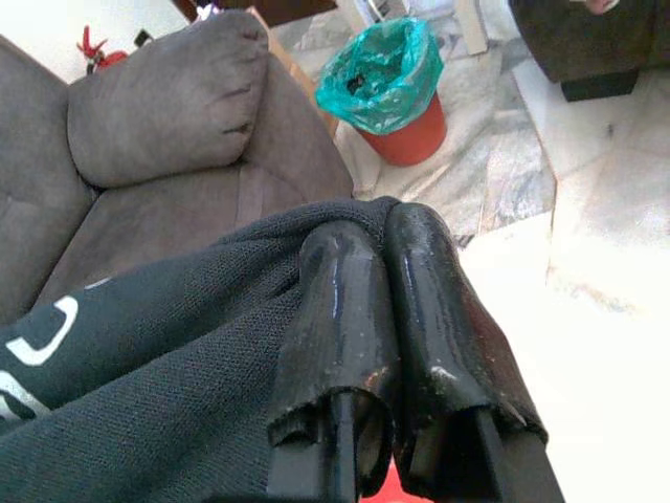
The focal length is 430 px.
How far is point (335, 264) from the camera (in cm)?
7.3
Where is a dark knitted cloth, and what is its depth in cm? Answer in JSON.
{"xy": [148, 393], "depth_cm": 9.3}
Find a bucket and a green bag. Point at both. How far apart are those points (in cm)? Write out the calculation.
Bucket: pixel (415, 141), depth: about 99.1 cm
Green bag: pixel (357, 79), depth: about 103.6 cm
Offset in the image plane: about 21.0 cm
Depth offset = 103.6 - 99.1 = 4.5 cm
Straight-line distance = sqrt(offset in the image plane^2 + depth offset^2) = sqrt(21.0^2 + 4.5^2) = 21.5 cm
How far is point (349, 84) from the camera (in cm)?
102.8
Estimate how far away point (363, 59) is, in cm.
101.5
